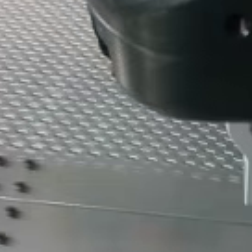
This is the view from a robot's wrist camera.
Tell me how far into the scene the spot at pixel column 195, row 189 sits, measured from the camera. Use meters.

Somewhere near 0.561 meters.

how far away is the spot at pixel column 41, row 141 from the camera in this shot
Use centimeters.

Looks like 61.9 centimeters.

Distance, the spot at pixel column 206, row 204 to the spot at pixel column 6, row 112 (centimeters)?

Somewhere around 25.0 centimeters.

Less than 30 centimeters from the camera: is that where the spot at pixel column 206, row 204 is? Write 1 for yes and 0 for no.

0

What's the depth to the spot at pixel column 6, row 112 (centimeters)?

65.4 centimeters, roughly.

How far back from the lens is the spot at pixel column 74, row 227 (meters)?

Somewhere near 0.536 meters.

